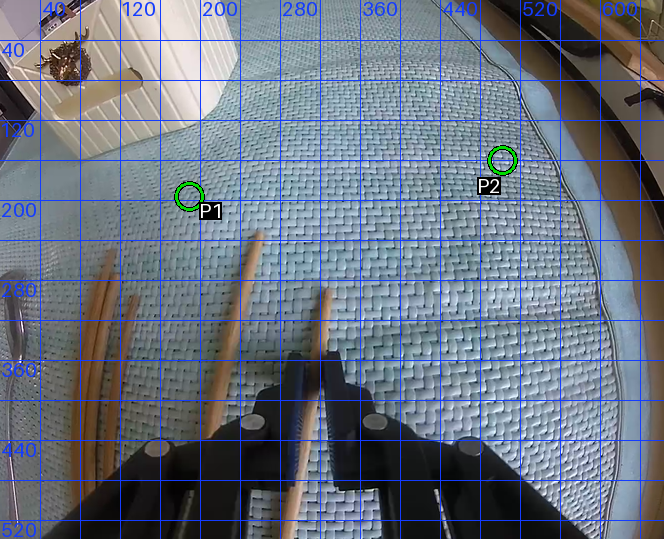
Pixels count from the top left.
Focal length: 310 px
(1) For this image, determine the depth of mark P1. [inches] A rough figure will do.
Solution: 7 inches
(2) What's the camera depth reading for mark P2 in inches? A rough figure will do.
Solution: 7 inches
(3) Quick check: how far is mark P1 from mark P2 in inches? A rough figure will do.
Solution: 8 inches
